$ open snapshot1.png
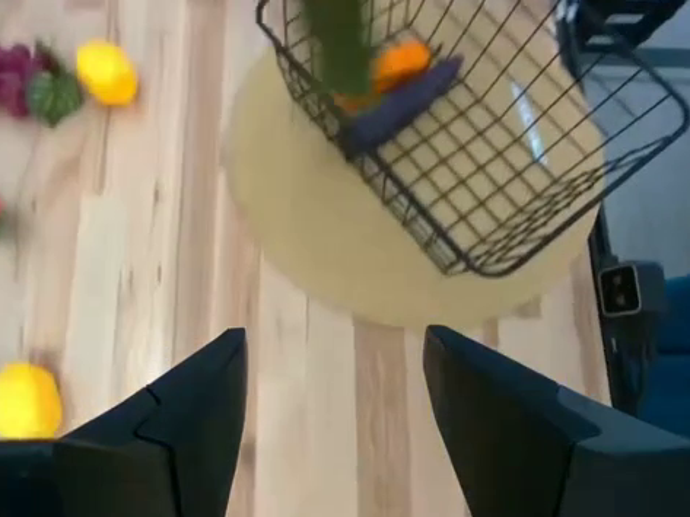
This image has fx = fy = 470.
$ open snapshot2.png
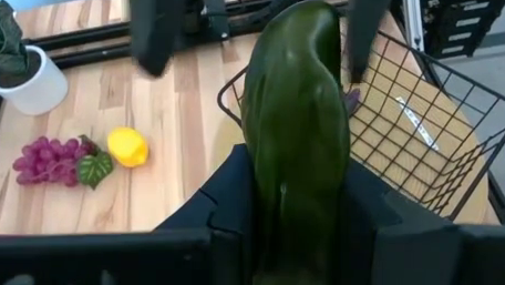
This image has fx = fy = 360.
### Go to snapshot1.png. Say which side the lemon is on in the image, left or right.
left

